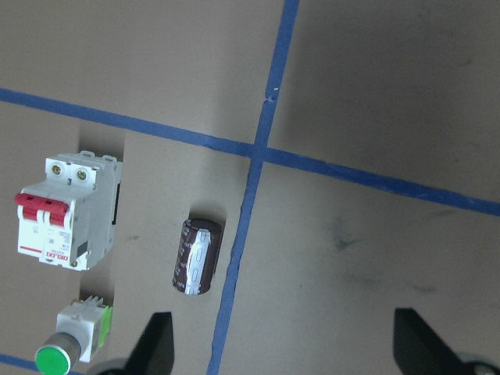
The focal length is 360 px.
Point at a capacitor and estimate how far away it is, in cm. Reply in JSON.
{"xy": [201, 234], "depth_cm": 26.2}
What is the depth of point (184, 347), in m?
0.315
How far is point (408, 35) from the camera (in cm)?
25.0
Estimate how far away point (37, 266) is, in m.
0.310
